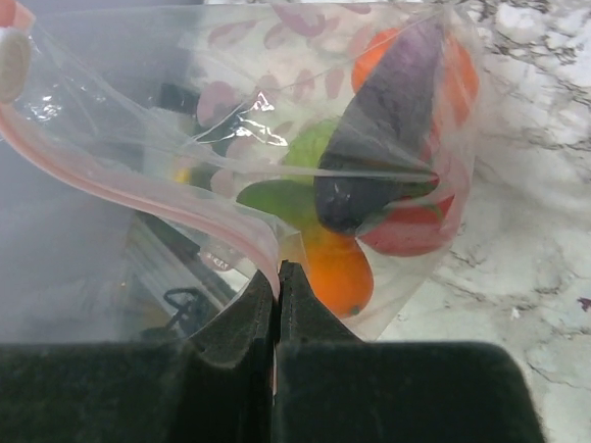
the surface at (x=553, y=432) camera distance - 11.3 in
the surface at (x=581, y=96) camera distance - 10.3 in
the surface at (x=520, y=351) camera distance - 11.7 in
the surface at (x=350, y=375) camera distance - 1.3 in
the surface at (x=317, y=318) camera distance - 3.5 in
